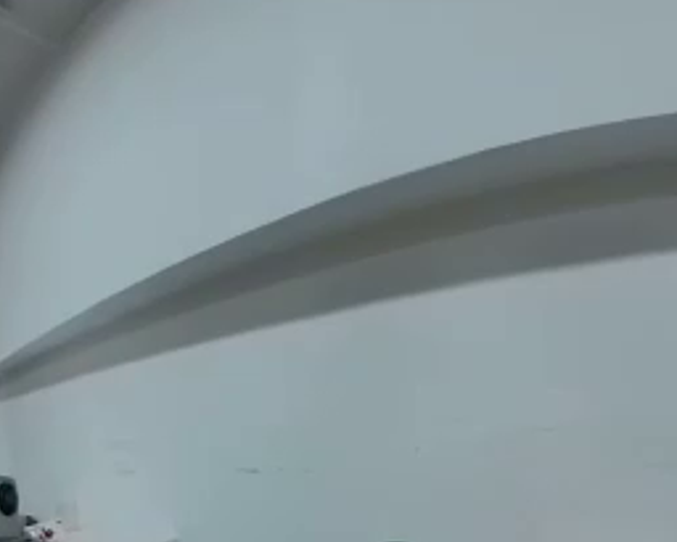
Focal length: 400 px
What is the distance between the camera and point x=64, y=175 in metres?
1.451m

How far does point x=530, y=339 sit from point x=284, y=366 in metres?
0.537m

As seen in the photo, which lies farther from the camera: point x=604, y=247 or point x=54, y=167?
point x=54, y=167

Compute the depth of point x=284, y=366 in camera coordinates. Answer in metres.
0.895m

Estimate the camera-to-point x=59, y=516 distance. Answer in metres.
1.509m

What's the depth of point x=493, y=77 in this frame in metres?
0.600m

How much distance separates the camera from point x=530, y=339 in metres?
0.626m

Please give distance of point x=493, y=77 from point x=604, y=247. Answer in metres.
0.327m

